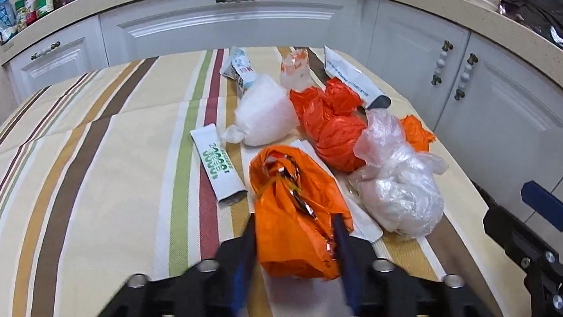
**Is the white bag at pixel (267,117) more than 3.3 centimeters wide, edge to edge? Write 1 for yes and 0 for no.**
1

